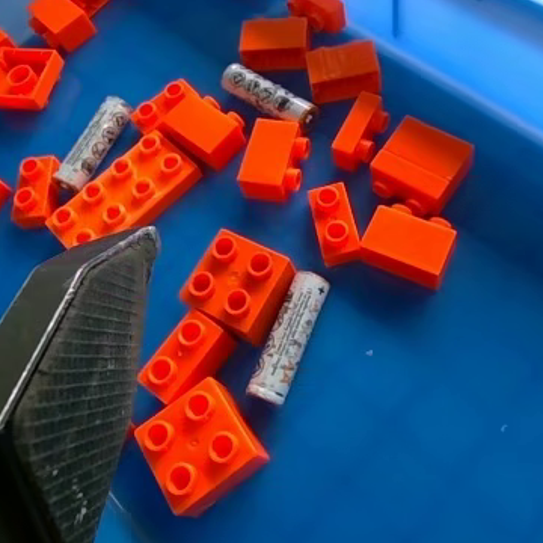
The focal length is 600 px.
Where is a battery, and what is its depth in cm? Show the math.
Position in the image: (272, 379)
Endpoints: (263, 399), (314, 273)
Span in the image = sqrt((314 - 263)^2 + (399 - 273)^2) = 136 px
Actual span ≈ 4.5 cm
Depth = focal length * actual span / span in the image = 600 * 4.5 / 136 = 19.9 cm
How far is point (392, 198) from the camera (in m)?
0.228
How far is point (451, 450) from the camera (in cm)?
18.3
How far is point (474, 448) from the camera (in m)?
0.182
